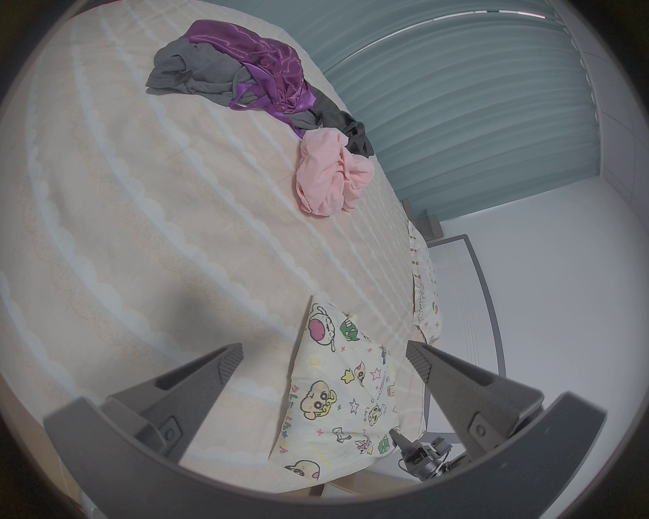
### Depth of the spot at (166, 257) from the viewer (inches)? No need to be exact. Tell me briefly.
It's about 5 inches away.

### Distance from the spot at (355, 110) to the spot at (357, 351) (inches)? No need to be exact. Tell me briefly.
roughly 59 inches

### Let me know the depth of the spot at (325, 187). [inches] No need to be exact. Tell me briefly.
It's about 10 inches away.

